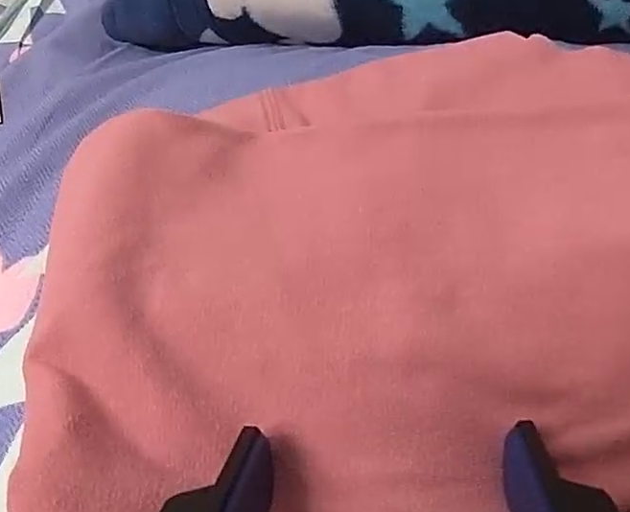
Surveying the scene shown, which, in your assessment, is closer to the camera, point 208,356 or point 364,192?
point 208,356

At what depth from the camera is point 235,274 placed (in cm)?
14.8

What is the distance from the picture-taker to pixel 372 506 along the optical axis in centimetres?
10.1

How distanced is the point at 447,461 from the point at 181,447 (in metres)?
0.054

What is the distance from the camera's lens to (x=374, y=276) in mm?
141

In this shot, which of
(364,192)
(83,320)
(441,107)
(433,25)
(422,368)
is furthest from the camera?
(433,25)

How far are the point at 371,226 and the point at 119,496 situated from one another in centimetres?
9.0

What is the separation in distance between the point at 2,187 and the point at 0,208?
0.016 m

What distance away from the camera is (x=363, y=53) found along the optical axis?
0.855 ft

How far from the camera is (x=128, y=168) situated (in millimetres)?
173

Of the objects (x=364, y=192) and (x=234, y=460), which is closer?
(x=234, y=460)

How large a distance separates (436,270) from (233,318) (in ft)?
0.163

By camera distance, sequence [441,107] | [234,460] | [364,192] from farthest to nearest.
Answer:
1. [441,107]
2. [364,192]
3. [234,460]

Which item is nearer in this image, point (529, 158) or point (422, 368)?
point (422, 368)

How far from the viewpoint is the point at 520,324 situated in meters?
0.123

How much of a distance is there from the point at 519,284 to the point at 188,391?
0.079 meters

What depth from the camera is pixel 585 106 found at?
6.82 inches

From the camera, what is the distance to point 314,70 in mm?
249

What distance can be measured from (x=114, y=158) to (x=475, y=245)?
11.1 cm

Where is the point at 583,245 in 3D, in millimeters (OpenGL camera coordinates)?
(65, 3, -134)

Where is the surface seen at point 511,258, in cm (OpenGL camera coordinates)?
(4.7, 0.0, -13.7)

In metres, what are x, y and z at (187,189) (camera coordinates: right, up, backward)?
(-0.039, 0.020, -0.174)

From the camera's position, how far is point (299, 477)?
0.352 ft
